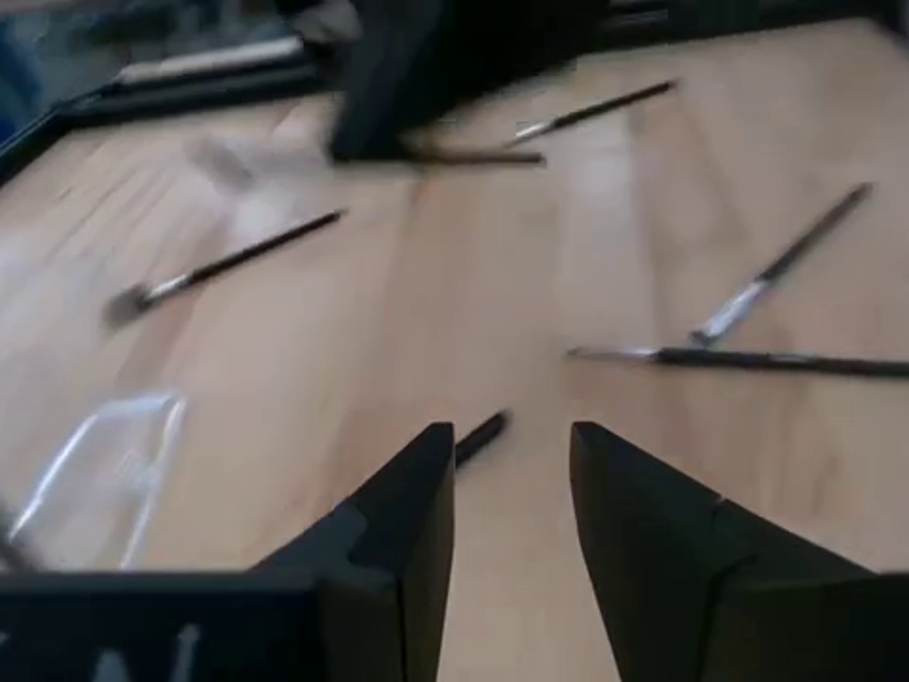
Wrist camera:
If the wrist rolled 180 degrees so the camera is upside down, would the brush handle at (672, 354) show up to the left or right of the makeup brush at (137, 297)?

left

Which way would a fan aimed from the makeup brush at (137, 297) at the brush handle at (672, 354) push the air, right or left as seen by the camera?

right

